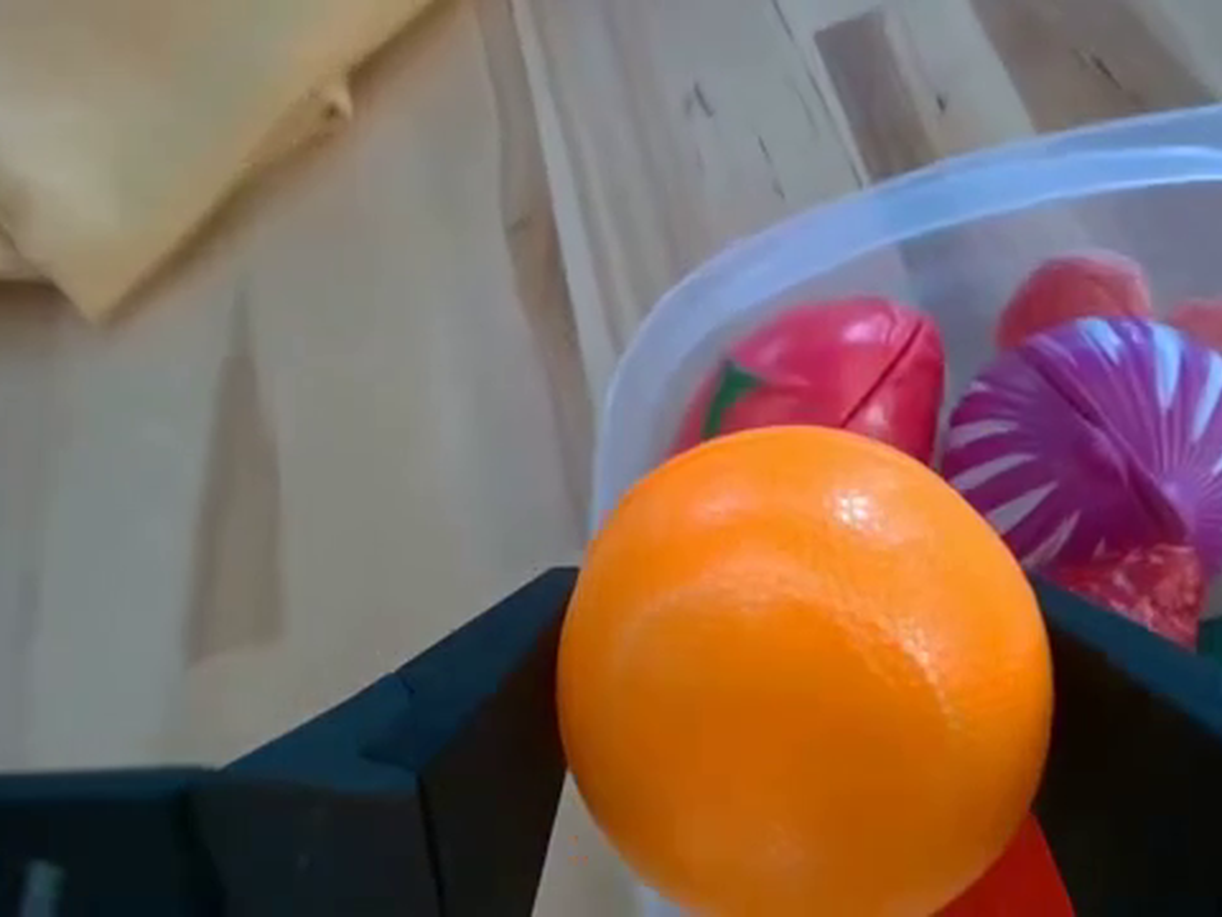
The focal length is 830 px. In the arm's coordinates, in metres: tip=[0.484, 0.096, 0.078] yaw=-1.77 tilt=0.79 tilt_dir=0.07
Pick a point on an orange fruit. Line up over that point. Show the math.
Orange fruit: at (805, 658)
Where the gripper would land: (787, 603)
Error right in the image ≈ 0.008 m
Error up in the image ≈ -0.013 m
Image right, in the arm's axes = (cos(yaw), sin(yaw)) = (cos(-1.77), sin(-1.77)) = (-0.198, -0.980)
Image up, in the arm's axes = (-sin(yaw), cos(yaw)) = (0.980, -0.198)
Move = error right * image right + error up * image up = 0.008 * (-0.198, -0.980) + (-0.013) * (0.980, -0.198) = (-0.014, -0.005) m
Goal = tip + move = (0.484, 0.096) + (-0.014, -0.005) = (0.470, 0.091) m
Length of the move = sqrt((-0.014)^2 + (-0.005)^2) = 0.015 m
Already lined up (within 0.02 m)? 0.015 < 0.02, so yes
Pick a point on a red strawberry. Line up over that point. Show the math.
Red strawberry: at (1144, 582)
Where the gripper would land: (787, 603)
Error right in the image ≈ 0.052 m
Error up in the image ≈ 0.007 m
Image right, in the arm's axes = (cos(yaw), sin(yaw)) = (cos(-1.77), sin(-1.77)) = (-0.198, -0.980)
Image up, in the arm's axes = (-sin(yaw), cos(yaw)) = (0.980, -0.198)
Move = error right * image right + error up * image up = 0.052 * (-0.198, -0.980) + 0.007 * (0.980, -0.198) = (-0.003, -0.052) m
Goal = tip + move = (0.484, 0.096) + (-0.003, -0.052) = (0.481, 0.044) m
Length of the move = sqrt((-0.003)^2 + (-0.052)^2) = 0.052 m
Already lined up (within 0.02 m)? 0.052 >= 0.02, so no
